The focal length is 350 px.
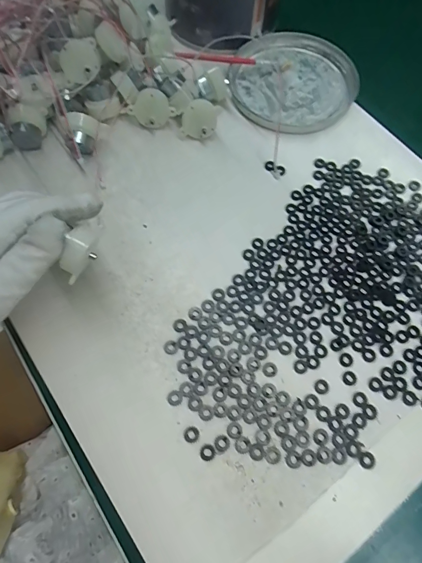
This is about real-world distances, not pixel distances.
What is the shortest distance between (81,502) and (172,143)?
13.19 inches

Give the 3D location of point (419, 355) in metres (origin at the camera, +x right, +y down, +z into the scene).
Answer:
(0.158, 0.056, 0.267)

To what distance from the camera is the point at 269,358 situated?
10.41 inches

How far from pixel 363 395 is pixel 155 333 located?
16.0 centimetres

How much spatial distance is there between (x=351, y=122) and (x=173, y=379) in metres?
0.302

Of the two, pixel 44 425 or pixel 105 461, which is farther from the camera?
pixel 44 425

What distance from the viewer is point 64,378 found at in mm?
248

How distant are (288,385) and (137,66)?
0.322 metres

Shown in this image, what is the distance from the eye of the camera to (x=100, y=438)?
235mm

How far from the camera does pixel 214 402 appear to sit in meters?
0.251

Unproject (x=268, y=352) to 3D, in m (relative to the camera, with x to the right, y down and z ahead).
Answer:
(0.044, 0.054, 0.266)

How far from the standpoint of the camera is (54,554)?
0.808 feet

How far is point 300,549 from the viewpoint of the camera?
0.220 meters

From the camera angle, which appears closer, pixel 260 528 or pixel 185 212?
pixel 260 528

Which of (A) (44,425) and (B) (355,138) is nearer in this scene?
(B) (355,138)

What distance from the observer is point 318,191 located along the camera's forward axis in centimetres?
32.2

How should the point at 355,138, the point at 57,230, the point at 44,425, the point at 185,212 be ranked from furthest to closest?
the point at 44,425 → the point at 355,138 → the point at 185,212 → the point at 57,230

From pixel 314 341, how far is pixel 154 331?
12.2cm

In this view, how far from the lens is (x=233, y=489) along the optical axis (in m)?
0.230

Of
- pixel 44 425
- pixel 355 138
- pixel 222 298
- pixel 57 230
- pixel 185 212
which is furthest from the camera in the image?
pixel 44 425

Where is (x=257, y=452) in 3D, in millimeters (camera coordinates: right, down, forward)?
(31, 116, 239)

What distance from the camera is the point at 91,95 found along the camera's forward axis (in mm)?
337

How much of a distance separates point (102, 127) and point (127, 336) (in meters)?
0.195
